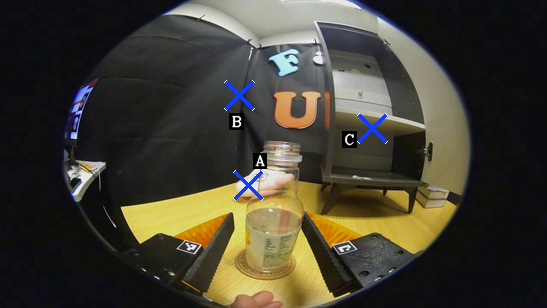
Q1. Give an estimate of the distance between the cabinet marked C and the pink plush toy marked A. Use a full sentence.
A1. A string stretched from the cabinet marked C to the pink plush toy marked A would measure 524 millimetres.

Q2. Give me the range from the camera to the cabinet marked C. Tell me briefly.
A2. The cabinet marked C sits 425 millimetres from the camera.

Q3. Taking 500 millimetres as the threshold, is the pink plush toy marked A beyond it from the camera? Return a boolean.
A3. False

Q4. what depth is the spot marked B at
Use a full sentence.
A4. The depth at the spot marked B is 865 millimetres.

